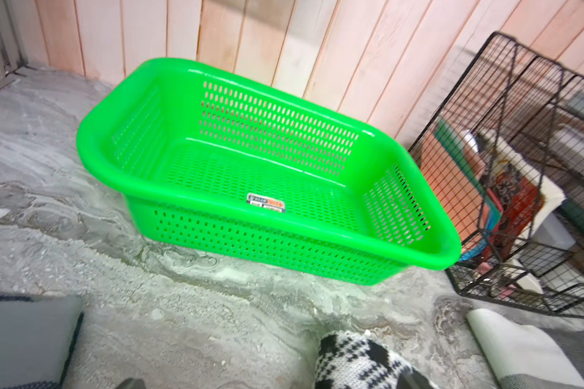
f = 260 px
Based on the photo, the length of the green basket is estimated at 36.3cm.
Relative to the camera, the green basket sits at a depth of 40.0cm.
